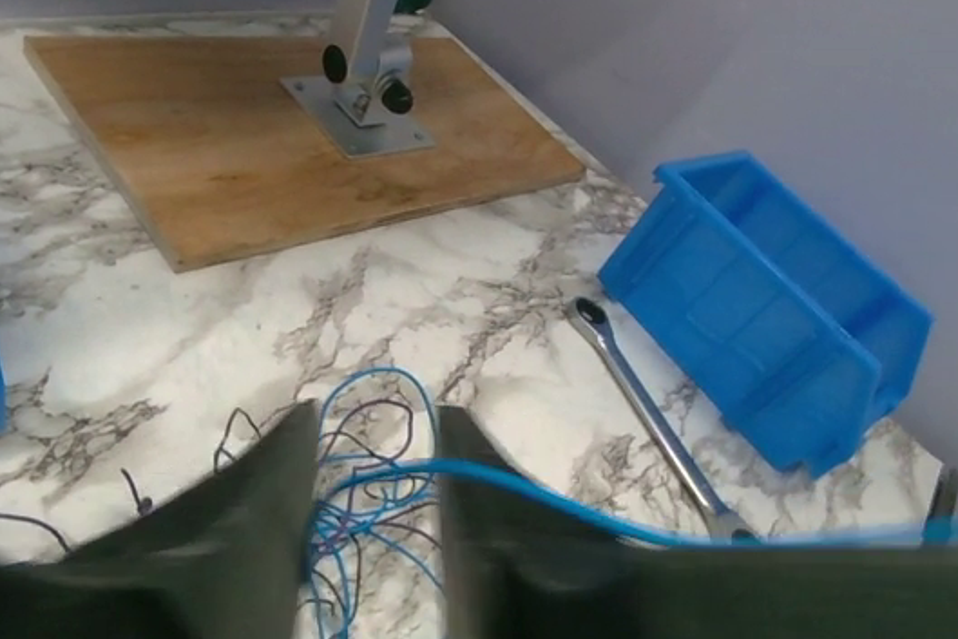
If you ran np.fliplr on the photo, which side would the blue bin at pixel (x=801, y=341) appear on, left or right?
Left.

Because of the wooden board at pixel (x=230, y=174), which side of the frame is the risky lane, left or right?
Left.

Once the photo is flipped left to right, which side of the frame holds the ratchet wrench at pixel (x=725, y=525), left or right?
Left.

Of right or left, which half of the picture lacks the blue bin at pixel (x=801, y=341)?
Left.

